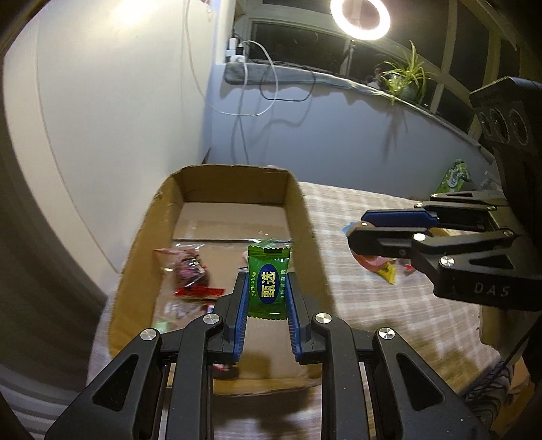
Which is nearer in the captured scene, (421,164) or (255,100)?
(255,100)

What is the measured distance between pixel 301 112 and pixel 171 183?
57.6 cm

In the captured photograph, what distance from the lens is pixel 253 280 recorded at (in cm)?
11.7

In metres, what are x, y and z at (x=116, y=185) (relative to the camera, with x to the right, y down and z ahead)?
(-0.197, -0.045, 0.212)

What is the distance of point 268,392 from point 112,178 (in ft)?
0.893

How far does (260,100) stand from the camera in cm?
63.0

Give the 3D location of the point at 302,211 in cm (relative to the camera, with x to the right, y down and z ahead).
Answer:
(3.6, -1.0, 24.1)

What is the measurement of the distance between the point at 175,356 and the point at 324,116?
2.545 feet

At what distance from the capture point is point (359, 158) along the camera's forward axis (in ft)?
2.557

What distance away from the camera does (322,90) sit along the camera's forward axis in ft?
1.974

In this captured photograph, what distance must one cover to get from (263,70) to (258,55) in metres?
0.226

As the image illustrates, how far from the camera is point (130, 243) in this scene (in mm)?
254

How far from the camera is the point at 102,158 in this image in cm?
17.3

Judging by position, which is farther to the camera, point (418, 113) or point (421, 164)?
point (421, 164)

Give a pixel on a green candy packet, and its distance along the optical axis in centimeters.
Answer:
(268, 285), 11.6 centimeters

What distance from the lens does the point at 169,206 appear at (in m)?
0.250

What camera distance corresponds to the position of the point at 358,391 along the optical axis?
0.132 feet

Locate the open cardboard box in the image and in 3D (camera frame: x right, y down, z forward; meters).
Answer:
(304,218), at (0.037, -0.002, 0.231)

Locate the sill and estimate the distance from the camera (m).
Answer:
(259, 74), 0.557 m

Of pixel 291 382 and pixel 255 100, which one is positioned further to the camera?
pixel 255 100
